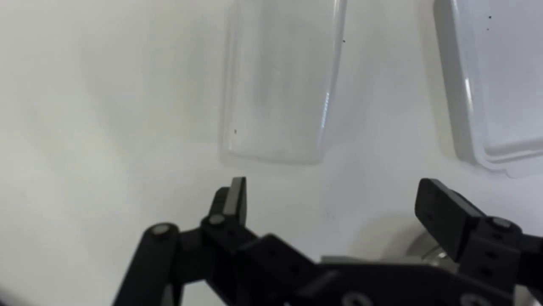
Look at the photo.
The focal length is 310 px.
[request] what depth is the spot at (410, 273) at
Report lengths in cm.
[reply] 9.2 cm
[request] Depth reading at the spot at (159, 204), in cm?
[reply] 32.7 cm
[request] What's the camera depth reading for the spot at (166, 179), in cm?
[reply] 32.0 cm
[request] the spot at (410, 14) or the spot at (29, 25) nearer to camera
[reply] The spot at (410, 14)
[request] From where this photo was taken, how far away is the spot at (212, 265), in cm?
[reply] 11.6 cm
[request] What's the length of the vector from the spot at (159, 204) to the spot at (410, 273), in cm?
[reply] 28.4 cm
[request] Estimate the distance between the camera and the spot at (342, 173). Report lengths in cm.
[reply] 29.6 cm
